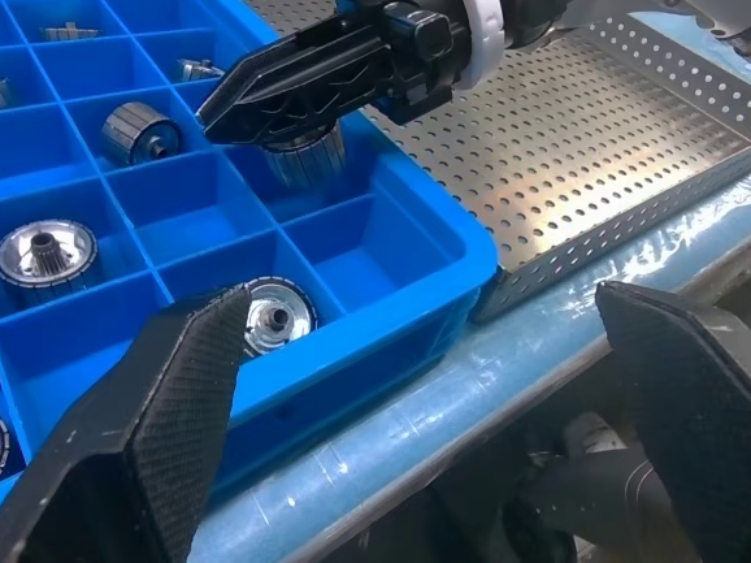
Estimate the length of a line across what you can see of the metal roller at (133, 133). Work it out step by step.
Real size ≈ 3.4 cm
Endpoints: (105, 140), (174, 123)
Size in the image = sqrt((174 - 105)^2 + (140 - 123)^2) = 71 px
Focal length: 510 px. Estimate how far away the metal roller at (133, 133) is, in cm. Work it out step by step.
Distance = focal length * real size / size in the image = 510 * 3.4 / 71 = 24.4 cm
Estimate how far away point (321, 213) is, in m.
0.230
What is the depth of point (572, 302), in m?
0.287
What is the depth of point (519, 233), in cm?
32.2
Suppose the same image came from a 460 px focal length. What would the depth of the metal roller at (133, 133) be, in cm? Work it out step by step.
Distance = focal length * real size / size in the image = 460 * 3.4 / 71 = 22.0 cm
